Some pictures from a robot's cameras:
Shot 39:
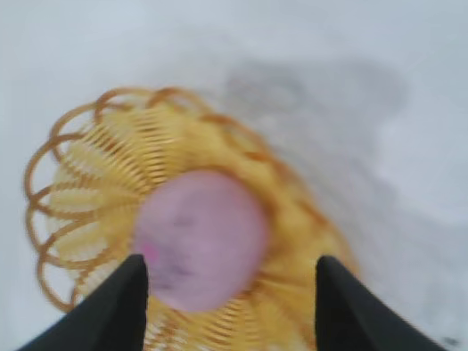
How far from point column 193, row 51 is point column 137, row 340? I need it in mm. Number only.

173

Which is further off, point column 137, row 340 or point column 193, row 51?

point column 193, row 51

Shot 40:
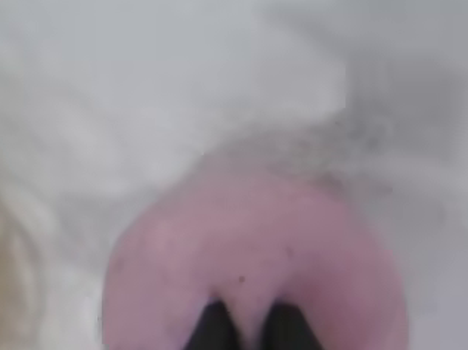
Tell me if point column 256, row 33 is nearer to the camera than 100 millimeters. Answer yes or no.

no

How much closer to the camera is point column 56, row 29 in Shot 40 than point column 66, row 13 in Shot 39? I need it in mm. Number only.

35

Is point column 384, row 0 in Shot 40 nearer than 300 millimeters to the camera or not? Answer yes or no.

yes

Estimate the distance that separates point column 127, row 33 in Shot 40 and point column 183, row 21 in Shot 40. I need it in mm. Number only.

17

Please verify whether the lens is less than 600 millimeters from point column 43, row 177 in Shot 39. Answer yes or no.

yes

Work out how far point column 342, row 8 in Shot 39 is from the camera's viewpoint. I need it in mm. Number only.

233

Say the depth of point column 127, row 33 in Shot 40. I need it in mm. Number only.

219

